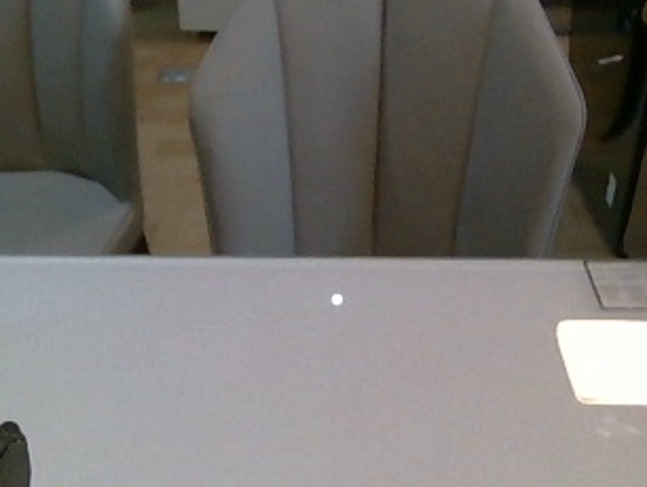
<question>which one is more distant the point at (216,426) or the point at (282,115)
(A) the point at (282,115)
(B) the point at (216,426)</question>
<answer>A</answer>
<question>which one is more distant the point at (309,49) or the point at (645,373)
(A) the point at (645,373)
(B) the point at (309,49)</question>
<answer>B</answer>
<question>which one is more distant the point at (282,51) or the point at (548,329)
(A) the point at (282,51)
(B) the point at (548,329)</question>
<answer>A</answer>
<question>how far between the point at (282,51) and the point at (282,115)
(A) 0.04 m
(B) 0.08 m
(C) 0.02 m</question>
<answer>B</answer>
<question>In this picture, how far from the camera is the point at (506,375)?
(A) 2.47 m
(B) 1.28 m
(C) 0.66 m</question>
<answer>C</answer>
